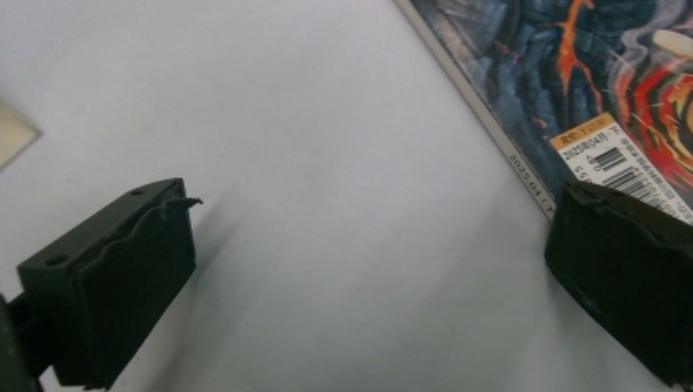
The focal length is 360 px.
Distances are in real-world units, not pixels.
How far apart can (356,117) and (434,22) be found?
47 millimetres

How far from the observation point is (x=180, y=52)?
12.3 centimetres

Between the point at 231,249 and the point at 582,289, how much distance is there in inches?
3.50

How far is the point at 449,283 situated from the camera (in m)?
0.10

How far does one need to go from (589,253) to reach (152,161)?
0.12m

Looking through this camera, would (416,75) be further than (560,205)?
Yes

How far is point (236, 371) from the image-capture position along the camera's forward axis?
9.4 centimetres

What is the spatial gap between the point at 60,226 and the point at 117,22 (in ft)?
0.24

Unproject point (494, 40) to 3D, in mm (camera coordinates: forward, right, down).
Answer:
(124, 51, -54)

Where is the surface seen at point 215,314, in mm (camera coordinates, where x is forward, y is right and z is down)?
(98, -36, 32)

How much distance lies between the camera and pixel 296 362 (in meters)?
0.09

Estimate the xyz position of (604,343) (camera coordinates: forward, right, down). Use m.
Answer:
(0.095, 0.069, 0.039)

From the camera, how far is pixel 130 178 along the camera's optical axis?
109 mm

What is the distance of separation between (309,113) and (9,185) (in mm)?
93

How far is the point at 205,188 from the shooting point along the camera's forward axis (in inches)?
4.27

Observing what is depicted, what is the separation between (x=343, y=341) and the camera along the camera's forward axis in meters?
0.10

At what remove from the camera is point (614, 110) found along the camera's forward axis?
116 mm

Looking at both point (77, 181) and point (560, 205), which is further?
point (77, 181)

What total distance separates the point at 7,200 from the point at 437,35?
0.14 m

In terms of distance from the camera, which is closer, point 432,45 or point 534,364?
point 534,364

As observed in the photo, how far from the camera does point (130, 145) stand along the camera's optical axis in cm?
11.3
